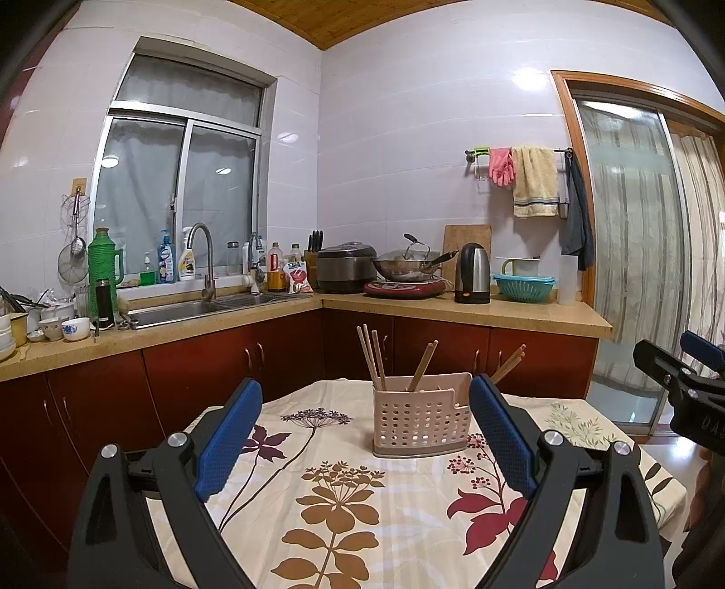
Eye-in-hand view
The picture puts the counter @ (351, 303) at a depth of 1133 millimeters.
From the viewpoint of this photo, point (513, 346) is 791 millimeters away.
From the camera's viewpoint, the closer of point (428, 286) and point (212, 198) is point (428, 286).
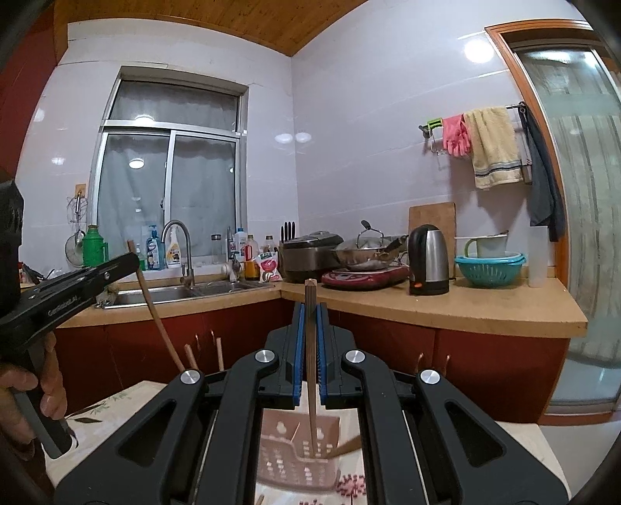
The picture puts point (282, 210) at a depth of 1787 millimeters.
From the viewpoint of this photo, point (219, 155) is 1675 millimeters away.
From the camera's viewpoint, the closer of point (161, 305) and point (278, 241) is point (161, 305).
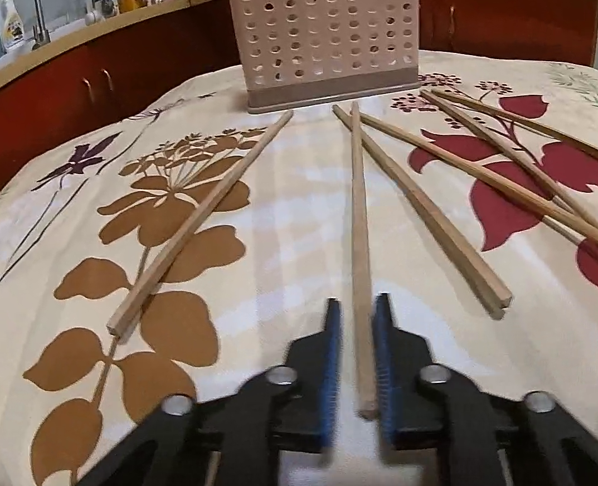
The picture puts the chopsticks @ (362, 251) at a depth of 151 millimeters.
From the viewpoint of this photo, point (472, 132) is 229 millimeters away.
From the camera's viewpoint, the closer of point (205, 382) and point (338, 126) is point (205, 382).
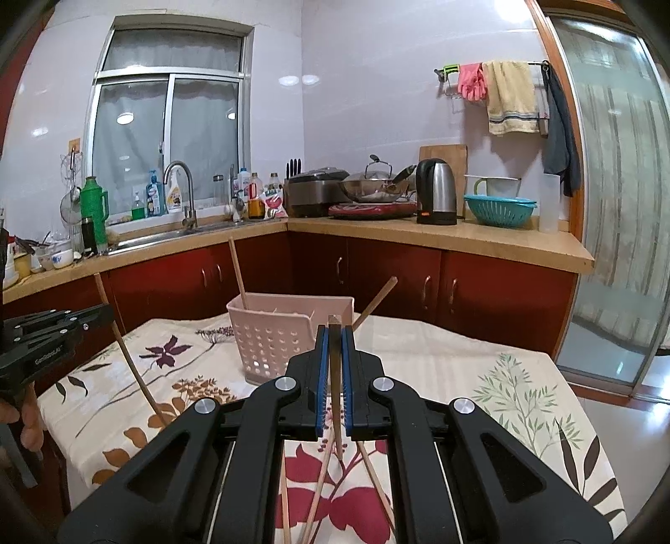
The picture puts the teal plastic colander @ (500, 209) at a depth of 739 millimeters.
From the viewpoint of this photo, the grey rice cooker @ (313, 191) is 1186 millimeters away.
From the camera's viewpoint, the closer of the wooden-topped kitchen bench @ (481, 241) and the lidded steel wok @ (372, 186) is the wooden-topped kitchen bench.
